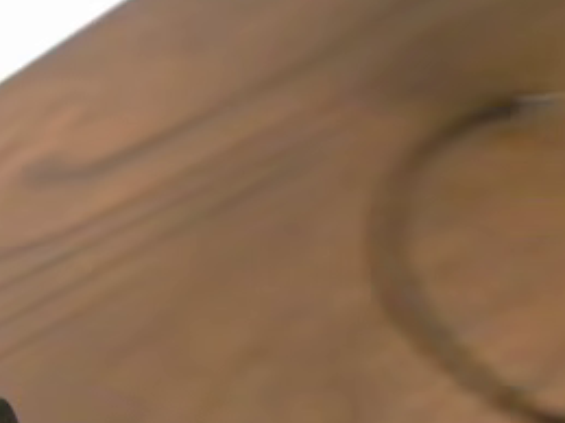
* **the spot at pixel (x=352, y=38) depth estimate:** 38.2 cm.
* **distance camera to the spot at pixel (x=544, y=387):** 30.1 cm.
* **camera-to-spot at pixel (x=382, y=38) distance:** 37.7 cm.
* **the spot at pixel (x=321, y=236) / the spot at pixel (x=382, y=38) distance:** 11.3 cm.
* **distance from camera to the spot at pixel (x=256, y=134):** 38.3 cm.
